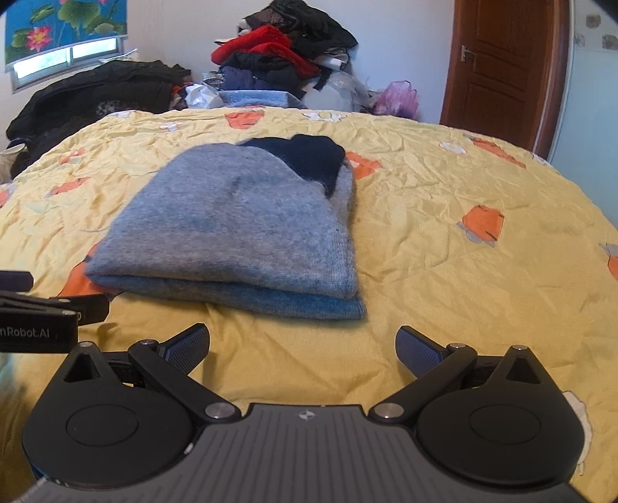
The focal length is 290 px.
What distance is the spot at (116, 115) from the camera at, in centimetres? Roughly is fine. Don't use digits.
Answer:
Sixty-one centimetres
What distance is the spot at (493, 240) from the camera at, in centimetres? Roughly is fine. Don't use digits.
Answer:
Twenty-five centimetres
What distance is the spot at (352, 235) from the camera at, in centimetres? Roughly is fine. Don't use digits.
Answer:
Twenty-five centimetres
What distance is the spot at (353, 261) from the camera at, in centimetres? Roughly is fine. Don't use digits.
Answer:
Seventeen centimetres
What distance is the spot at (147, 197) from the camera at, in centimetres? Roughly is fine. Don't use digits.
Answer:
Twenty-two centimetres
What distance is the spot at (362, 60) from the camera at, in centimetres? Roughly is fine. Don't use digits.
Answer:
One hundred eighty-four centimetres
